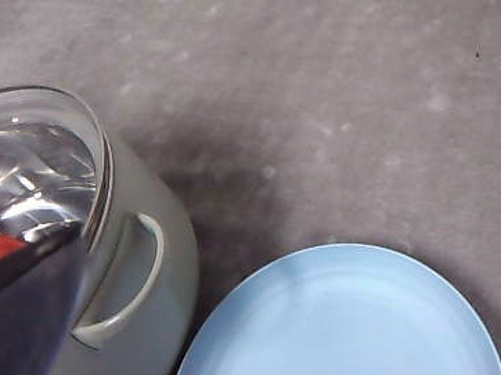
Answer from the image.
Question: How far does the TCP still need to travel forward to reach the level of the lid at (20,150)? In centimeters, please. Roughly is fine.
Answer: approximately 30 centimeters

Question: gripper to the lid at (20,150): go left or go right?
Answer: left

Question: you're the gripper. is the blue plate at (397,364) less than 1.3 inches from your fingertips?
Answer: no

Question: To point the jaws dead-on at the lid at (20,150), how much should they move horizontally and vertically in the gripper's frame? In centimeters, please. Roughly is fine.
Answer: left 21 centimeters, then down 11 centimeters

